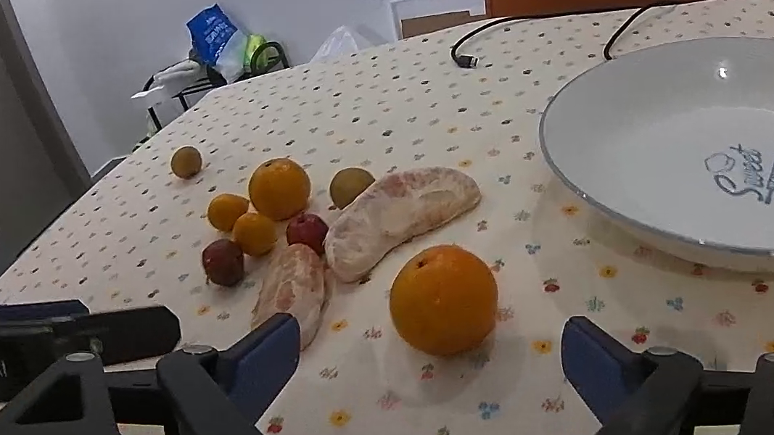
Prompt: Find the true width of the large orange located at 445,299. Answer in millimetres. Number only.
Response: 41

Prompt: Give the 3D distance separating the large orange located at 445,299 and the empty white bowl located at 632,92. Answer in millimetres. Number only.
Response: 183

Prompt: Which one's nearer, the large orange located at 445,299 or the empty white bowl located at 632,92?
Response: large orange

